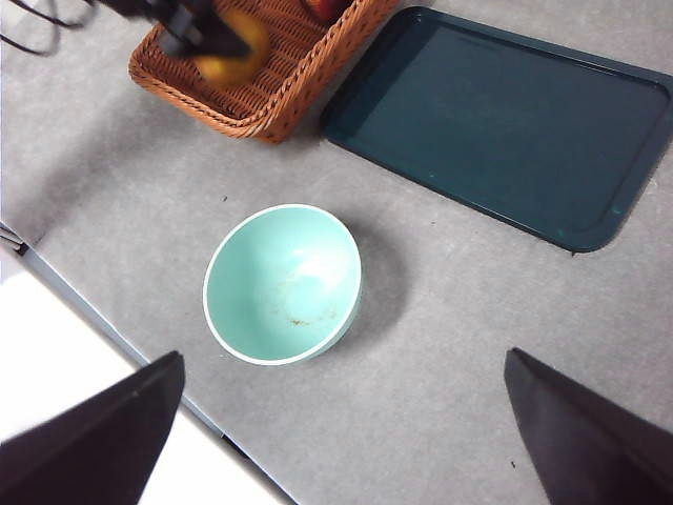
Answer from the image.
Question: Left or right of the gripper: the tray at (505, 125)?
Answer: right

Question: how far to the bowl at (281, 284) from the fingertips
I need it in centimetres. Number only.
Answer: 27.9

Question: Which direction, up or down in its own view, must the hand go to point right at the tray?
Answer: up

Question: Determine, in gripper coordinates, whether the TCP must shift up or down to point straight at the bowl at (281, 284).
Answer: down

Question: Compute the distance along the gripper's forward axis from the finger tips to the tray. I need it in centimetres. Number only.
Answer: 29.9

